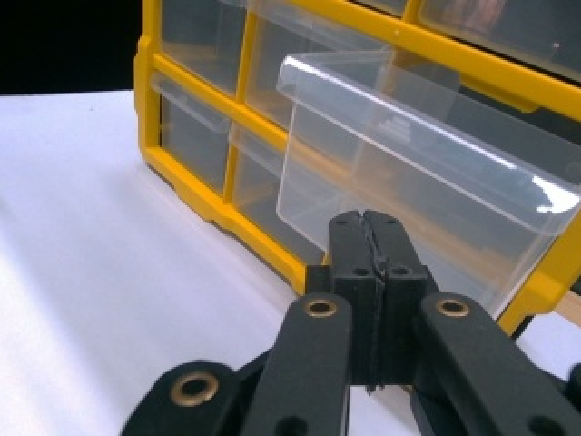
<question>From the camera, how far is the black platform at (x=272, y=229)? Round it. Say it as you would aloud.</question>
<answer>no black platform in this image</answer>
